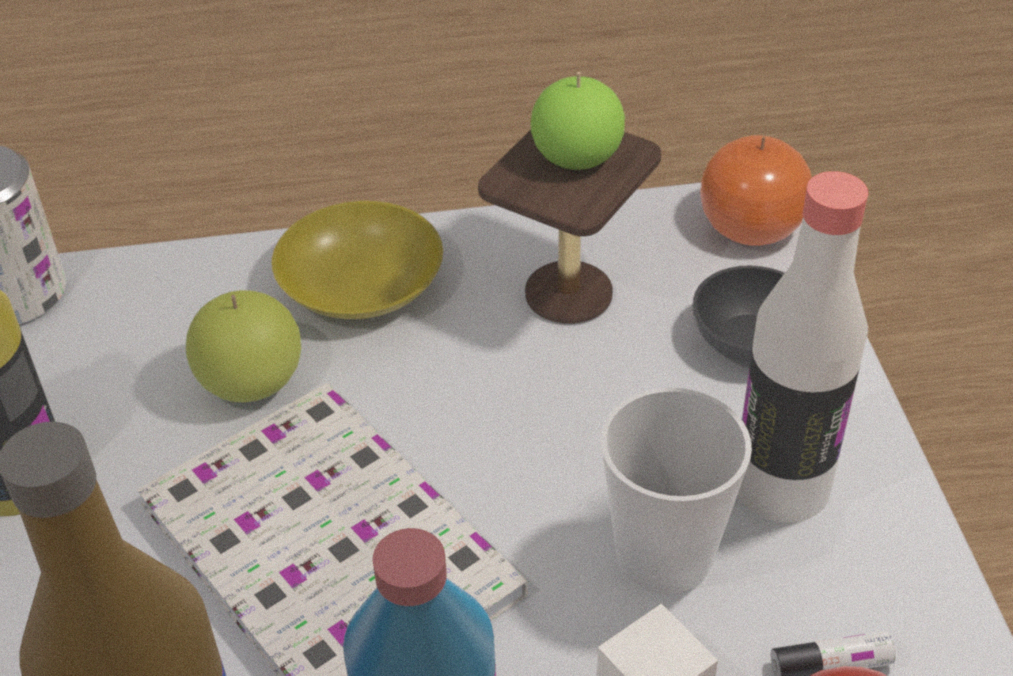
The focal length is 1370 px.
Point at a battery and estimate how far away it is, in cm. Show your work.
Pixel: (834, 654)
Opposite edges: (771, 665), (894, 646)
Span in the image = sqrt((894 - 771)^2 + (665 - 646)^2) = 124 px
Real span ≈ 6.8 cm
Distance = focal length * real span / span in the image = 1370 * 6.8 / 124 = 75.1 cm
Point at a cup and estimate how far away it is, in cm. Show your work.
Pixel: (674, 463)
Opposite edges: (627, 578), (695, 391)
Span in the image = sqrt((695 - 627)^2 + (578 - 391)^2) = 199 px
Real span ≈ 11.7 cm
Distance = focal length * real span / span in the image = 1370 * 11.7 / 199 = 80.5 cm
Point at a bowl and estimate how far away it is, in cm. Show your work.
Pixel: (357, 259)
Opposite edges: (271, 260), (442, 260)
Span in the image = 442 - 271 = 171 px
Real span ≈ 12.0 cm
Distance = focal length * real span / span in the image = 1370 * 12.0 / 171 = 96.1 cm
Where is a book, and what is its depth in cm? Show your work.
Pixel: (311, 529)
Opposite edges: (234, 620), (419, 473)
Span in the image = sqrt((419 - 234)^2 + (620 - 473)^2) = 236 px
Real span ≈ 14.3 cm
Distance = focal length * real span / span in the image = 1370 * 14.3 / 236 = 83.0 cm
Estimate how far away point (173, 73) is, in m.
2.339
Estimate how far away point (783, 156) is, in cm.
96.7
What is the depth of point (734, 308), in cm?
95.1
